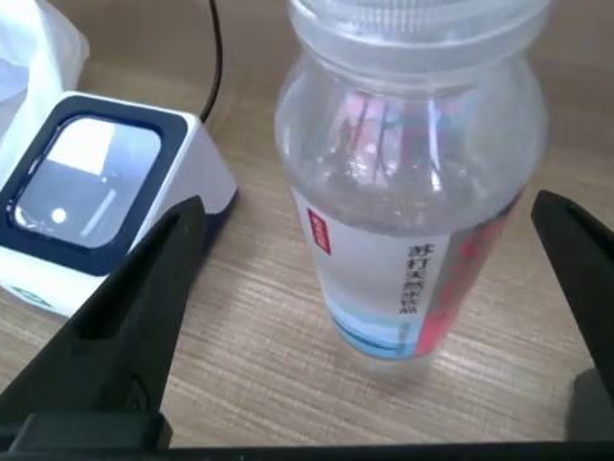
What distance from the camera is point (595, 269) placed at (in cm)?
8.7

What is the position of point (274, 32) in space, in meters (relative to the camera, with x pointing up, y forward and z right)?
(0.179, 0.377, -0.029)

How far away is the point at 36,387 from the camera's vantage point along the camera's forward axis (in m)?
0.068

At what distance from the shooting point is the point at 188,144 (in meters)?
0.217

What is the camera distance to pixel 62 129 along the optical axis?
0.784 feet

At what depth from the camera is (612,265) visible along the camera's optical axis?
8.4 cm

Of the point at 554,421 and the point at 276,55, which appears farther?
the point at 276,55

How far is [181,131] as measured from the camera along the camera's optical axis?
219 millimetres

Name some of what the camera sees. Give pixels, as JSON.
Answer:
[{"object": "thin printed film label", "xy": [420, 274]}]

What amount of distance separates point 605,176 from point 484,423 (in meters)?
0.174

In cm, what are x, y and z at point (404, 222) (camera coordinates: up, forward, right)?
(0.2, 7.8, 1.9)

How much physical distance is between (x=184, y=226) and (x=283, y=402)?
0.459ft

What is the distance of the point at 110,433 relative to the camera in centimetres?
5.9

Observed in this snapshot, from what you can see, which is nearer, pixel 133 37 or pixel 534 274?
pixel 534 274

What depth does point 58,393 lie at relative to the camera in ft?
0.218

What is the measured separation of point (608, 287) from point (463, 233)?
1.37 inches

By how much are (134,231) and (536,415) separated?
0.211 m

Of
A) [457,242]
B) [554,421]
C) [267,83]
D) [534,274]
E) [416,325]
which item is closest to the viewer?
[457,242]
